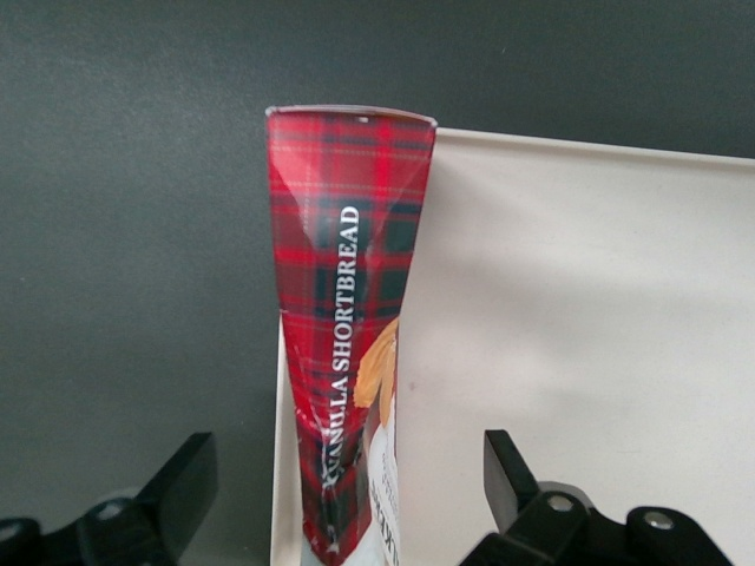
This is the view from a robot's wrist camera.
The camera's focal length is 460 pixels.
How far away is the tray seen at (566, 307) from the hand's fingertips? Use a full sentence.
The distance separating the tray seen at (566, 307) from the fingertips is 14cm.
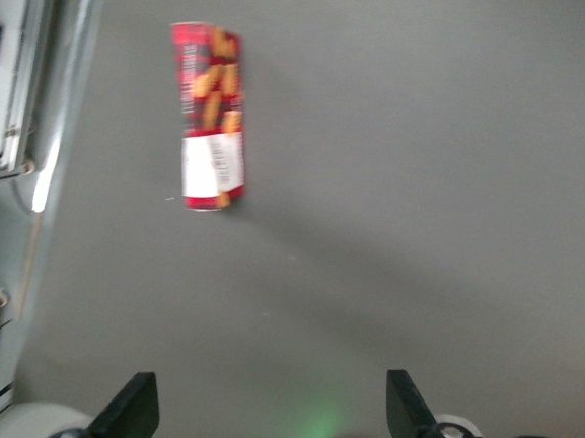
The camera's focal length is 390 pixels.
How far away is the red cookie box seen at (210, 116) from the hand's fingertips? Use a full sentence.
The distance separating the red cookie box seen at (210, 116) from the fingertips is 40cm.
